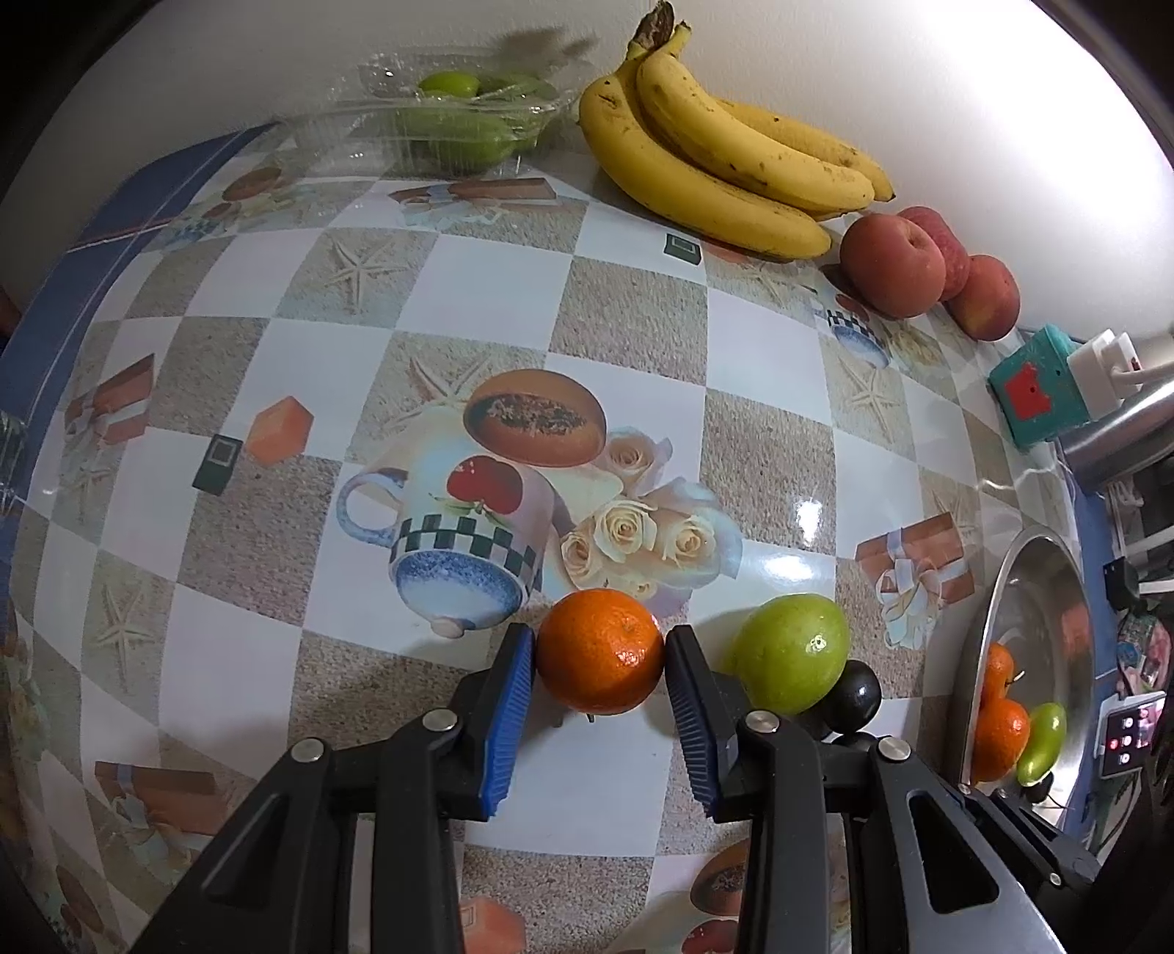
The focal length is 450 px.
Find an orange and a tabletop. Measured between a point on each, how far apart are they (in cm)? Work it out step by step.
Orange: pixel (600, 652), depth ≈ 11.1 cm
Tabletop: pixel (639, 353), depth ≈ 18.0 cm
Offset across the image ≈ 10.4 cm
Depth offset = 18.0 − 11.1 = 6.9 cm
Distance = √(offset across the image² + depth offset²) = √(10.4² + 6.9²) = 12.5 cm
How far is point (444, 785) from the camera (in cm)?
6.4
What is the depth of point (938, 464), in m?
0.205
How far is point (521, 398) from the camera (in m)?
0.166
